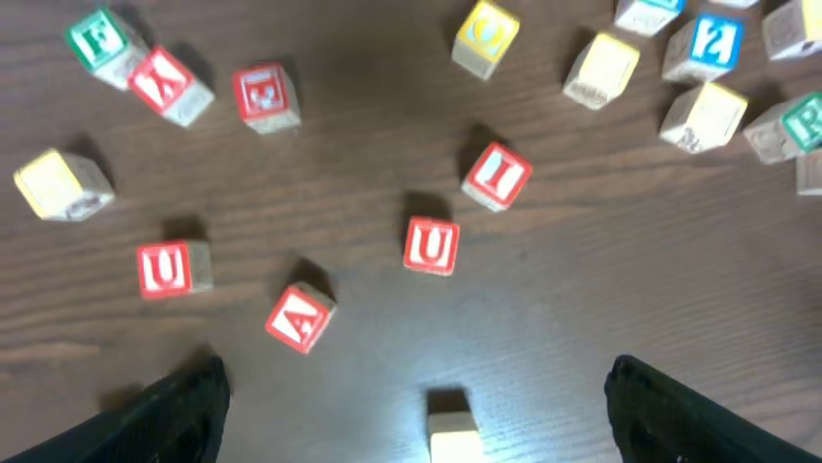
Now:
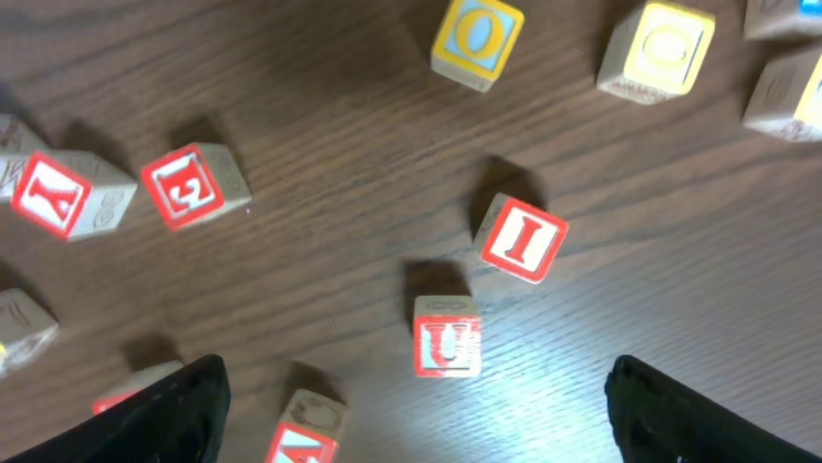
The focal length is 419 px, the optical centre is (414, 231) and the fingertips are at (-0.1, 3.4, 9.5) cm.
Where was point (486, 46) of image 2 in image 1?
[492, 40]
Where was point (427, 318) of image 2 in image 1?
[420, 221]
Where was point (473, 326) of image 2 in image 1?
[454, 233]
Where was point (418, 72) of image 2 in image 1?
[441, 58]
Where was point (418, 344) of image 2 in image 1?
[409, 241]
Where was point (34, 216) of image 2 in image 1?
[141, 94]
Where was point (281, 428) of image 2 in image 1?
[286, 294]
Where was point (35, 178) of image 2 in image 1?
[152, 64]
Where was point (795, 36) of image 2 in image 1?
[691, 80]
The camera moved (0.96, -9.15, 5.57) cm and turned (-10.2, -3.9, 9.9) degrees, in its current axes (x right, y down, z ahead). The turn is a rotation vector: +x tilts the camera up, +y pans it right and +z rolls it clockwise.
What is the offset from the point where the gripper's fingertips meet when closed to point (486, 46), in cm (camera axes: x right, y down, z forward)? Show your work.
In image 1: (492, 40)
Lens distortion: small
Corrected for the turn = (492, 40) rotated by (10.2, 3.9, -9.9) degrees = (487, -77)
Shift in y = -77 - 46 = -123 px
Pixels from centre = -77 - 231 = -308 px
Depth = (focal length × move down - pixels from centre × move ahead) / shift = (419 × (-9.15) - (-308) × 5.57) / (-123) = (-3833.85 - (-1715.56)) / (-123) = -2118.29 / (-123) = 17.2 cm
Right of the camera = (x - centre x) × depth / focal length = (486 - 414) × 17.2 / 419 = 3.0 cm
Down from the camera = (y - centre y) × depth / focal length = (46 - 231) × 17.2 / 419 = -7.6 cm
From the fingertips = (right, down, depth) - fingertips = (3.0, -7.6, 17.2) - (-0.1, 3.4, 9.5) = (3.1, -11.0, 7.7) cm
Would the fingertips close on that exact spot? no
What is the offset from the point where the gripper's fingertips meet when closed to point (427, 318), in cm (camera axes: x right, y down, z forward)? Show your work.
In image 1: (420, 221)
Lens distortion: small
Corrected for the turn = (420, 221) rotated by (10.2, 3.9, -9.9) degrees = (441, 142)
Shift in y = 142 - 318 = -176 px
Pixels from centre = 142 - 231 = -89 px
Depth = (focal length × move down - pixels from centre × move ahead) / shift = (419 × (-9.15) - (-89) × 5.57) / (-176) = (-3833.85 - (-495.73)) / (-176) = -3338.12 / (-176) = 19.0 cm
Right of the camera = (x - centre x) × depth / focal length = (427 - 414) × 19.0 / 419 = 0.6 cm
Down from the camera = (y - centre y) × depth / focal length = (318 - 231) × 19.0 / 419 = 3.9 cm
From the fingertips = (right, down, depth) - fingertips = (0.6, 3.9, 19.0) - (-0.1, 3.4, 9.5) = (0.7, 0.5, 9.5) cm
Would the fingertips close on that exact spot? no
